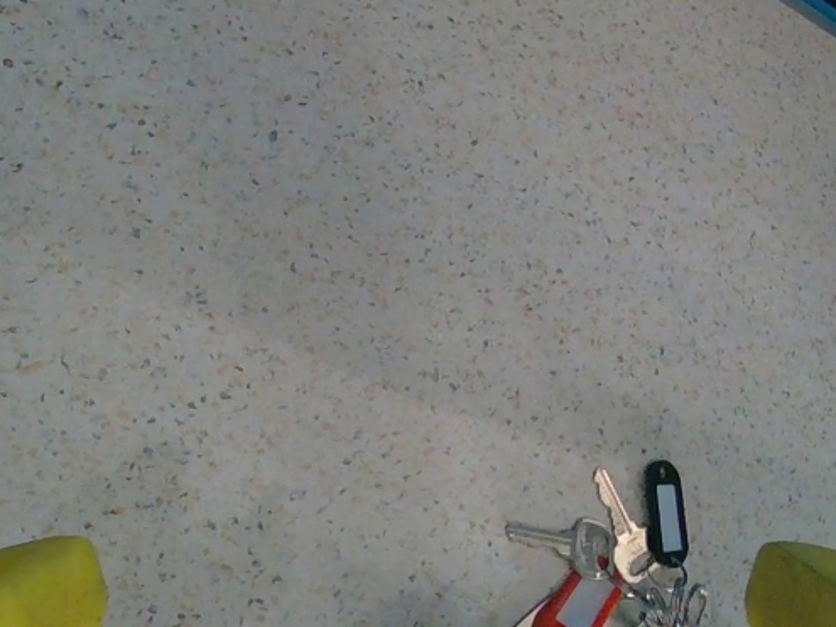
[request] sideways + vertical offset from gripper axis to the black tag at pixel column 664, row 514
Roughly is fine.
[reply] right by 112 mm / down by 140 mm
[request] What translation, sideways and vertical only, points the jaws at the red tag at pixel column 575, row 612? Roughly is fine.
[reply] right by 66 mm / down by 162 mm
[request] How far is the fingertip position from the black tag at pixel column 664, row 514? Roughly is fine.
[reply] about 245 mm
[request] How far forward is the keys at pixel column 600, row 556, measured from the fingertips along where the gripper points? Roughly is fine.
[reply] about 148 mm
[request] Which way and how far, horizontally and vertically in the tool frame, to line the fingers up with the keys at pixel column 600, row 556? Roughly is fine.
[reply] right by 79 mm / down by 148 mm
